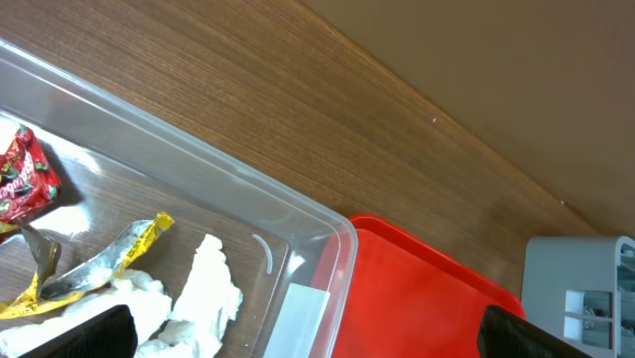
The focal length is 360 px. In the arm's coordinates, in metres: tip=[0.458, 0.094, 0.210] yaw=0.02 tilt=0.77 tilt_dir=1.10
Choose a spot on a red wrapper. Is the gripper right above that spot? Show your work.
Red wrapper: at (4, 180)
Spot straight below the gripper: (199, 290)
Error right in the picture ~ -0.131 m
Error up in the picture ~ 0.071 m
Picture right, in the arm's axes = (cos(yaw), sin(yaw)) = (cos(0.02), sin(0.02)) = (1.000, 0.020)
Picture up, in the arm's axes = (-sin(yaw), cos(yaw)) = (-0.020, 1.000)
Move = error right * picture right + error up * picture up = -0.131 * (1.000, 0.020) + 0.071 * (-0.020, 1.000) = (-0.132, 0.068) m
Goal = tip + move = (0.458, 0.094) + (-0.132, 0.068) = (0.326, 0.162) m
Length of the move = sqrt((-0.132)**2 + 0.068**2) = 0.148 m
Lined up (within 0.02 m)? 0.148 >= 0.02, so no
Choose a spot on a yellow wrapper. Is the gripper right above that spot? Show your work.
Yellow wrapper: at (103, 257)
Spot straight below the gripper: (199, 290)
Error right in the picture ~ -0.067 m
Error up in the picture ~ 0.021 m
Picture right, in the arm's axes = (cos(yaw), sin(yaw)) = (cos(0.02), sin(0.02)) = (1.000, 0.020)
Picture up, in the arm's axes = (-sin(yaw), cos(yaw)) = (-0.020, 1.000)
Move = error right * picture right + error up * picture up = -0.067 * (1.000, 0.020) + 0.021 * (-0.020, 1.000) = (-0.067, 0.020) m
Goal = tip + move = (0.458, 0.094) + (-0.067, 0.020) = (0.391, 0.114) m
Length of the move = sqrt((-0.067)**2 + 0.020**2) = 0.070 m
Lined up (within 0.02 m)? 0.070 >= 0.02, so no
